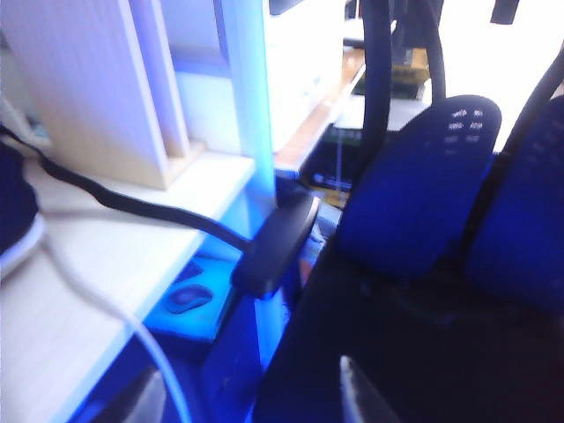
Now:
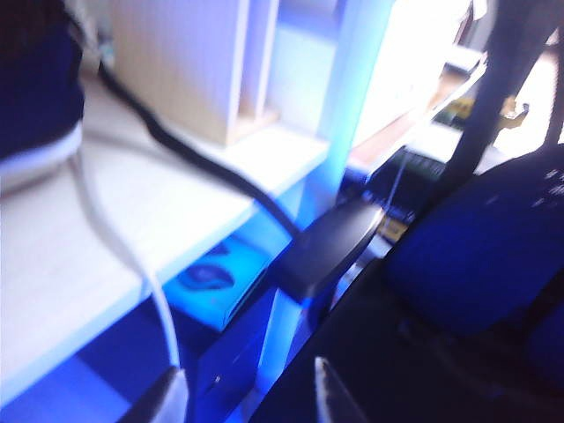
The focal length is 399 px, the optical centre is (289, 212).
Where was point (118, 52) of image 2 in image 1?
[51, 133]
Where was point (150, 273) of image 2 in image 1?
[129, 315]
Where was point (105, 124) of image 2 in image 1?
[57, 201]
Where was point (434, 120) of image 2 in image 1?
[354, 94]
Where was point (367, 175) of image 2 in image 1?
[296, 172]
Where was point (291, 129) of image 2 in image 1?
[218, 155]
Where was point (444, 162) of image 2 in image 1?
hidden
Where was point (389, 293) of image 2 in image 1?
[348, 262]
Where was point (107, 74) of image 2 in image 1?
[48, 159]
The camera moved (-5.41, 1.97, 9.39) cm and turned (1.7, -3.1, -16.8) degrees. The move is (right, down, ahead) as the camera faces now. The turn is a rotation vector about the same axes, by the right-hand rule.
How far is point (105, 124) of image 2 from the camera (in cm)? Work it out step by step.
Match in image 1: (57, 201)
Lens distortion: small
Corrected for the turn = (57, 201) rotated by (-1.7, 3.1, 16.8) degrees = (96, 151)
Disparity in y = 151 − 124 = 27 px
Pixels from centre = 151 − 212 = -61 px
Depth = (focal length × move down − pixels from centre × move ahead) ÷ disparity = (399 × 1.97 − (-61) × 9.39) ÷ 27 = (786.03 − (-572.79)) ÷ 27 = 1358.82 ÷ 27 = 50.3 cm
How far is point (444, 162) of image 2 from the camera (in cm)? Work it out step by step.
Match in image 1: hidden, so can't triangulate
Estimated depth ≈ 111.3 cm
